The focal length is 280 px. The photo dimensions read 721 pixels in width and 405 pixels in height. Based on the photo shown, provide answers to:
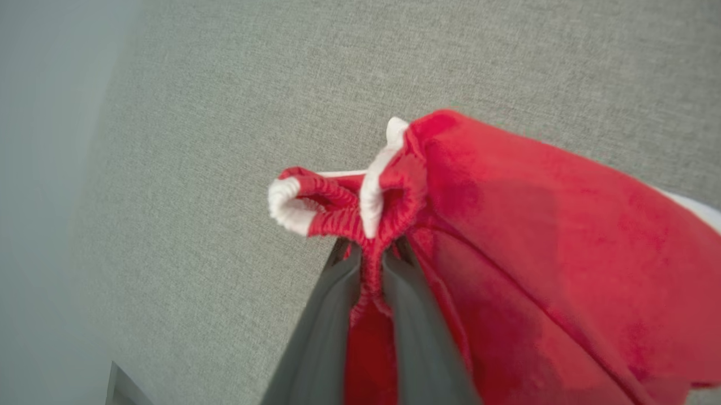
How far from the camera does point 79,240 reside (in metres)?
0.301

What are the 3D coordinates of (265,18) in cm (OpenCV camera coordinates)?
(-7.4, -14.2, 21.1)

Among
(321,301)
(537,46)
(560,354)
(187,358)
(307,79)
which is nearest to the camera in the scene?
(321,301)

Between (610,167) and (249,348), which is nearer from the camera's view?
(610,167)

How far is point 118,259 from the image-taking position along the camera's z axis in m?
0.261

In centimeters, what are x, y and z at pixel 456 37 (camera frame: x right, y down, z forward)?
(5.5, -9.5, 15.8)

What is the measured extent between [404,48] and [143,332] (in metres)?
0.317

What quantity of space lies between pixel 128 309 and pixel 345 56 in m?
0.295

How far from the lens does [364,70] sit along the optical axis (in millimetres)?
174

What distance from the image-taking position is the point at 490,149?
0.137 metres

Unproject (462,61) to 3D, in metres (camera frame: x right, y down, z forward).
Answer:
(0.057, -0.079, 0.154)

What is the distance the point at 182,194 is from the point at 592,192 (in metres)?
0.269

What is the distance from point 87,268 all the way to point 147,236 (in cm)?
12.4

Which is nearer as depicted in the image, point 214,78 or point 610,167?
point 610,167

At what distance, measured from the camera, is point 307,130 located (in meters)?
0.184

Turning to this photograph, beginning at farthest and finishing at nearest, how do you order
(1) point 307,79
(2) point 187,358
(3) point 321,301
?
(2) point 187,358, (1) point 307,79, (3) point 321,301

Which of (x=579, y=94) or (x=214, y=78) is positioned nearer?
(x=579, y=94)

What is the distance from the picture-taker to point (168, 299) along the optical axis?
0.228m

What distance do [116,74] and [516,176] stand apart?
406mm

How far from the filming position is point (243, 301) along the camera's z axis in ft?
0.639

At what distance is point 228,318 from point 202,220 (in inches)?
3.02

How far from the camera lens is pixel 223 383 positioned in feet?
0.669

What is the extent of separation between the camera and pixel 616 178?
0.118 metres
